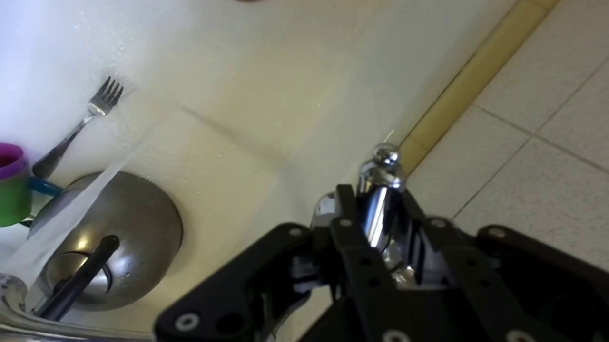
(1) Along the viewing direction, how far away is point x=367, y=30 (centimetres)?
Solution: 49.8 centimetres
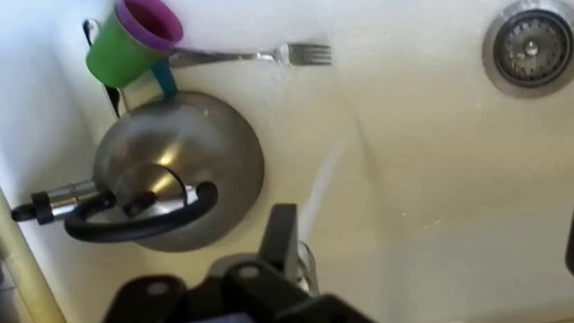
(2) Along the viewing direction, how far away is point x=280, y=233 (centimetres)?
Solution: 13.6 centimetres
